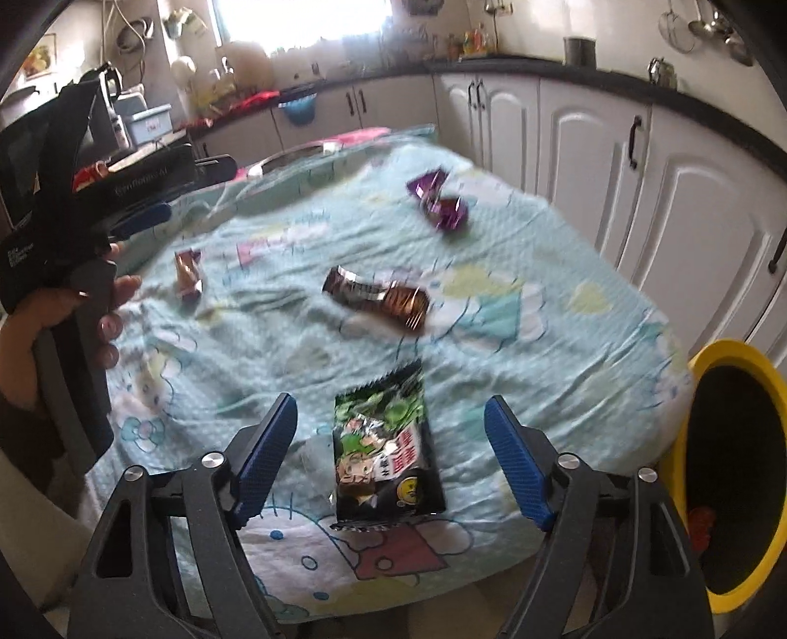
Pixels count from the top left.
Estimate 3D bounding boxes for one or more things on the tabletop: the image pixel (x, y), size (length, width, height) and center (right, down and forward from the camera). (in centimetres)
1. black green snack packet: [387, 473]; [7.6, 4.5, 2.0]; [-0.5, 5.6, 12.7] cm

